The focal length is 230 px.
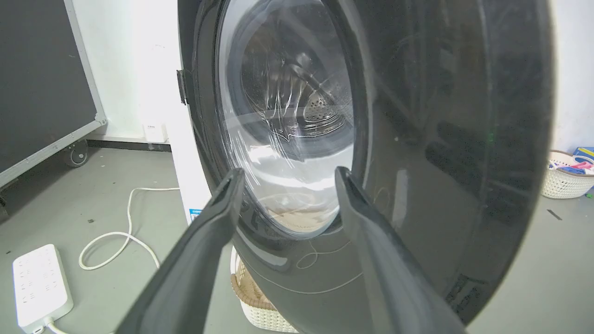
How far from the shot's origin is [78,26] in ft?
2.83

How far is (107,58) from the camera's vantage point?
94.1 cm

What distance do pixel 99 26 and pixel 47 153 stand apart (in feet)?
1.77

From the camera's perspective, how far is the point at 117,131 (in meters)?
1.11

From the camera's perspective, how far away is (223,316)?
1.692ft

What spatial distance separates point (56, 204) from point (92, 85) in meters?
0.53

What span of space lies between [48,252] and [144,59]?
0.77 metres

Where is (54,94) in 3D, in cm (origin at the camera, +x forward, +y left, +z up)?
(81.3, 91.6, 25.4)

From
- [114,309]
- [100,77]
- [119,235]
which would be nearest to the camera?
[114,309]

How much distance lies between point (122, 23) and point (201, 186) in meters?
0.83

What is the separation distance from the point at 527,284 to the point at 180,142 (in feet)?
3.39

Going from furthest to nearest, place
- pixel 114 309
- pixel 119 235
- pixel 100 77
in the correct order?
pixel 100 77
pixel 119 235
pixel 114 309

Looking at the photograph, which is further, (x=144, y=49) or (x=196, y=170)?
(x=144, y=49)

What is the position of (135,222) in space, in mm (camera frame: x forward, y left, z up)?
(745, 534, -206)

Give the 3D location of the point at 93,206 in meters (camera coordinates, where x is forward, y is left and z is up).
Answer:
(0.799, 0.734, -0.165)

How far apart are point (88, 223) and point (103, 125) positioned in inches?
23.45

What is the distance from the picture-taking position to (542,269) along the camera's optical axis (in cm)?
66.7

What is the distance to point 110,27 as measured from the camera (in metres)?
0.88

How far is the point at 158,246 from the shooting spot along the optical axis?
0.67 m

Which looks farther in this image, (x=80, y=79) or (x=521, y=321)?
(x=80, y=79)

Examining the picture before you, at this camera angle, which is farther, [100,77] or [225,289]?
[100,77]

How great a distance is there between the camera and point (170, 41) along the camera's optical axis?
0.40 m

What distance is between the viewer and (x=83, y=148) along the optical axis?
3.340 feet
